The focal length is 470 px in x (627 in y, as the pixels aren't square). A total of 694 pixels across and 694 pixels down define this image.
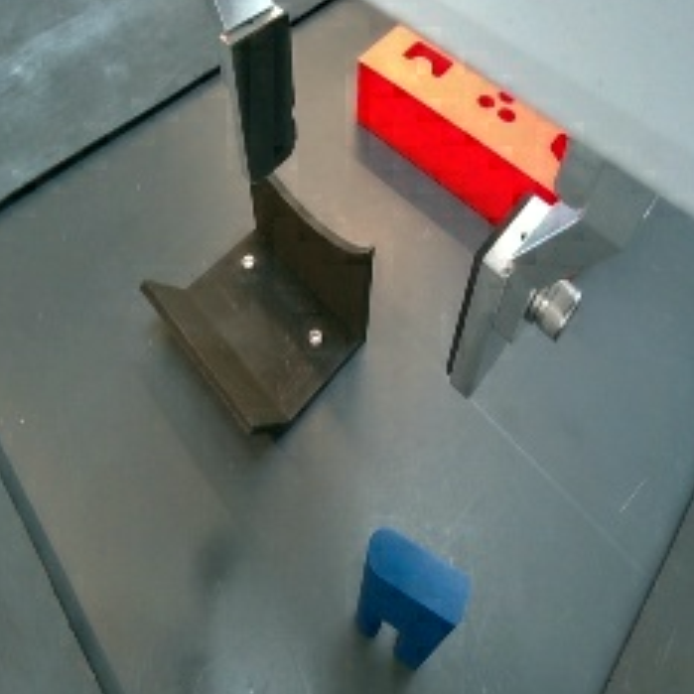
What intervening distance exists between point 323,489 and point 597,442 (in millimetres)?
186

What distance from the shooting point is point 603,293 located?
1.218 feet

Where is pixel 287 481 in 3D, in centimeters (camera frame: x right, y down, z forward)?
(-3.8, 6.4, 29.8)

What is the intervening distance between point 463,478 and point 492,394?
2.14 inches

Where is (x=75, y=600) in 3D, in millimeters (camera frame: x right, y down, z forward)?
(-157, 110, 264)

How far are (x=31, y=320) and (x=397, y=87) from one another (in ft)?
1.07

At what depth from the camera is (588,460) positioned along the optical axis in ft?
1.02

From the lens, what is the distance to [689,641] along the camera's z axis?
0.24 meters

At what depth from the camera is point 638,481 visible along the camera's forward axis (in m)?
0.30

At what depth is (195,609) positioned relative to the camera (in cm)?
26.4

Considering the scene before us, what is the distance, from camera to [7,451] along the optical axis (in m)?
0.30

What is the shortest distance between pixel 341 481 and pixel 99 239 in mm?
255

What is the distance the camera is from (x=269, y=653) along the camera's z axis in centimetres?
25.6

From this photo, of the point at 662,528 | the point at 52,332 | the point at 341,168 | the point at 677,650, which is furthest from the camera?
the point at 341,168

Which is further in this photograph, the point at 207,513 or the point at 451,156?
the point at 451,156

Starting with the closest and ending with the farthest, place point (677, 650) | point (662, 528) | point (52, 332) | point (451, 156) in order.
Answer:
point (677, 650) → point (662, 528) → point (52, 332) → point (451, 156)

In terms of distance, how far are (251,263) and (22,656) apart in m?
0.23

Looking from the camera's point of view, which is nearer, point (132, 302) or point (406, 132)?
point (132, 302)

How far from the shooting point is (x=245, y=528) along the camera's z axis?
0.28 metres

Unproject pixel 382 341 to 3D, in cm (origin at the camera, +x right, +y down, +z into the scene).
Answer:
(2.6, -0.3, 34.6)

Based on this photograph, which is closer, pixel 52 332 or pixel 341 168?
pixel 52 332

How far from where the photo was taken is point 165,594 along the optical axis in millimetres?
267

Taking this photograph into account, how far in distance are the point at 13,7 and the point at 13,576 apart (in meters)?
0.37
